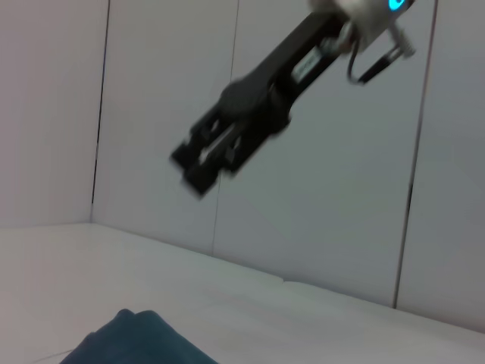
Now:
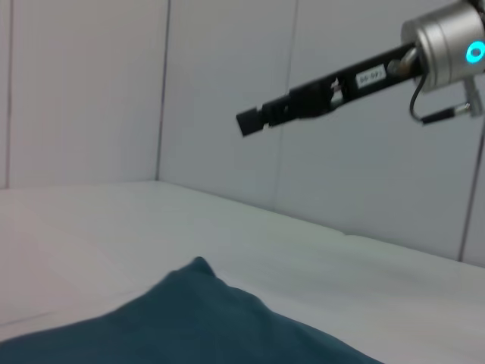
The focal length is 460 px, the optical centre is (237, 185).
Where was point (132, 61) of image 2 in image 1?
[66, 99]
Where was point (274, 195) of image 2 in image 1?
[213, 239]
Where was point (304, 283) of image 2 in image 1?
[239, 340]
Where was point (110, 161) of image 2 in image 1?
[38, 203]
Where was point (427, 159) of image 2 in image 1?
[361, 205]
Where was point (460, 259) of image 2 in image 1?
[394, 305]
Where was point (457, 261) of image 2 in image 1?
[391, 307]
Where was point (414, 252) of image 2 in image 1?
[351, 299]
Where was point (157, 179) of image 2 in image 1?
[90, 221]
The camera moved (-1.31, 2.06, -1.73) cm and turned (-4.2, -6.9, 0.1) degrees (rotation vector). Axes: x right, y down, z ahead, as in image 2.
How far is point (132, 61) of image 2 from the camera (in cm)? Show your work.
Match in image 1: (66, 99)
Lens distortion: small
Corrected for the turn = (66, 99) rotated by (4.2, 6.9, -0.1) degrees = (124, 68)
Shift in x = 124 - 132 = -8 px, too small to triangulate
Estimated depth ≈ 115.0 cm
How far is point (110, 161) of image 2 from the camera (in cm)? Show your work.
Match in image 1: (38, 203)
Lens distortion: small
Corrected for the turn = (38, 203) rotated by (4.2, 6.9, -0.1) degrees = (101, 169)
Shift in x = 101 - 110 = -9 px, too small to triangulate
Estimated depth ≈ 115.2 cm
